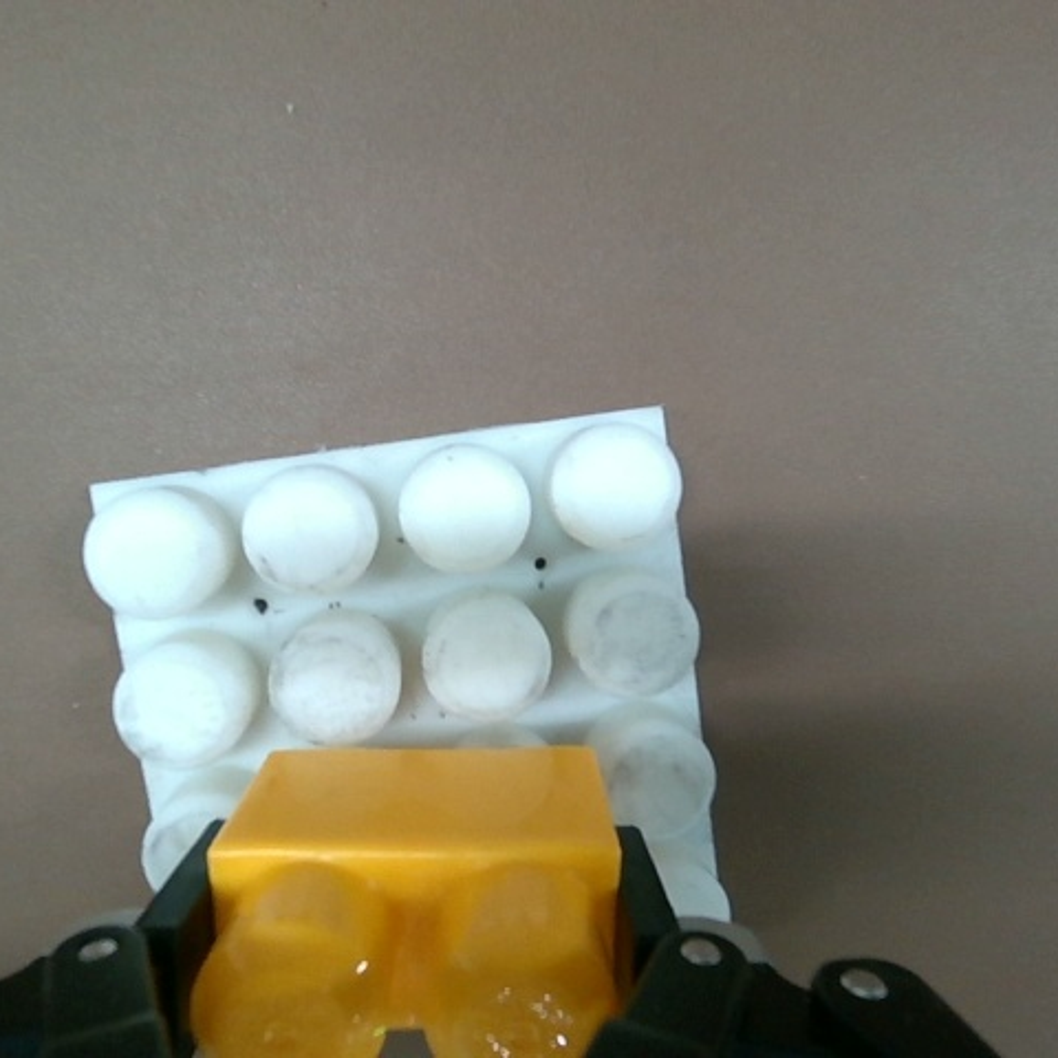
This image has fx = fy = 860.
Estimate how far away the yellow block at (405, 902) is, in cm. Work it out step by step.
Real size ≈ 6.0 cm
Edges: (214, 902), (613, 902)
Apparent size = 613 - 214 = 399 px
Distance from the camera = focal length * real size / apparent size = 860 * 6.0 / 399 = 12.9 cm
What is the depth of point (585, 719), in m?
0.197
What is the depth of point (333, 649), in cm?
18.0
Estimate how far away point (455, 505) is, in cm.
17.8
